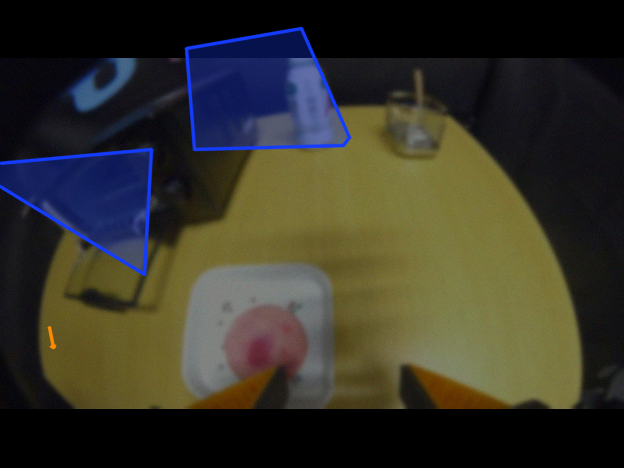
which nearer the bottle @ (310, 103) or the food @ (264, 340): food
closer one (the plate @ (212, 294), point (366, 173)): plate @ (212, 294)
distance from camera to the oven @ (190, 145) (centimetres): 22.6
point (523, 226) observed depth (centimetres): 23.9
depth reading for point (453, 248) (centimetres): 23.5
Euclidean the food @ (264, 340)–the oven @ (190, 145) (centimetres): 24.3
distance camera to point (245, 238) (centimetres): 29.4
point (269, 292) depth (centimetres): 23.9
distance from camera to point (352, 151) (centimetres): 38.7
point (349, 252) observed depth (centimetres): 25.4
